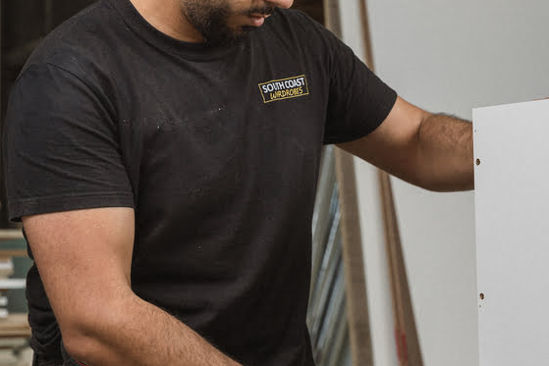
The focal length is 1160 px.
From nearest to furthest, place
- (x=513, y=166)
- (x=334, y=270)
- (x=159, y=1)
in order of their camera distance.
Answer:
(x=513, y=166) → (x=159, y=1) → (x=334, y=270)

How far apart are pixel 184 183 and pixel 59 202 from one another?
0.73ft

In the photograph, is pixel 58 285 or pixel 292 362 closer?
pixel 58 285

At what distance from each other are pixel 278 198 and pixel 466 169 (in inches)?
13.1

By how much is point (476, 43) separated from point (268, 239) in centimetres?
153

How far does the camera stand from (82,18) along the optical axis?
5.78ft

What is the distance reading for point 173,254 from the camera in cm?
174

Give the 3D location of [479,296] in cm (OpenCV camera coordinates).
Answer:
(28, 15, 156)

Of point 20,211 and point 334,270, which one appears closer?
point 20,211

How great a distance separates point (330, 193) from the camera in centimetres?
379

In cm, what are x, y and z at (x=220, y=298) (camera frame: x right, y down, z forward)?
(-8, 17, 175)

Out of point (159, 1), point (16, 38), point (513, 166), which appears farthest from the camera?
point (16, 38)

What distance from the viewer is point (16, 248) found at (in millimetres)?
4181

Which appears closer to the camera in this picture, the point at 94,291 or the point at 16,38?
the point at 94,291

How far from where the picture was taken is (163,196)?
5.60 ft

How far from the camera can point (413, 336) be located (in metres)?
2.98

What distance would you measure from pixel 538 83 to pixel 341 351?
1.10m

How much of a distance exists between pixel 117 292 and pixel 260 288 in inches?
13.2

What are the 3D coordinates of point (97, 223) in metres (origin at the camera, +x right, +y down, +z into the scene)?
(-0.23, 0.05, 1.55)

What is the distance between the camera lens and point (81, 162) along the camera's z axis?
1573 mm

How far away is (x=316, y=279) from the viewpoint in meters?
3.78

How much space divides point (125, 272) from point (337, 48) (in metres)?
0.62

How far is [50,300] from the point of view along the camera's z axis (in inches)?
63.3
